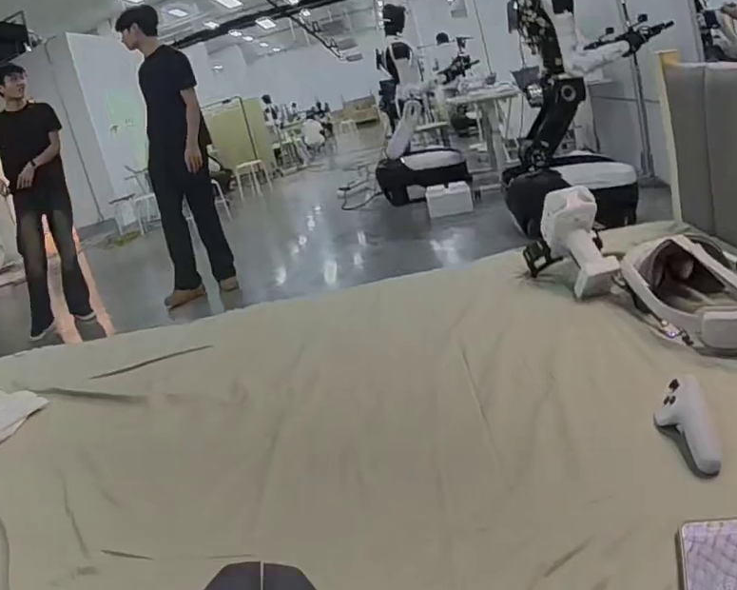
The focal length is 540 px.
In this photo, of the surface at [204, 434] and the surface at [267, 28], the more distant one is the surface at [267, 28].
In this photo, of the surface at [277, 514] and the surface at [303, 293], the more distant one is the surface at [303, 293].
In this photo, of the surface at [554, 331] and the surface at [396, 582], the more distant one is the surface at [554, 331].
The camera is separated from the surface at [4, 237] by 6705 mm.
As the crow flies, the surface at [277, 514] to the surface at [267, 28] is 7933 mm.
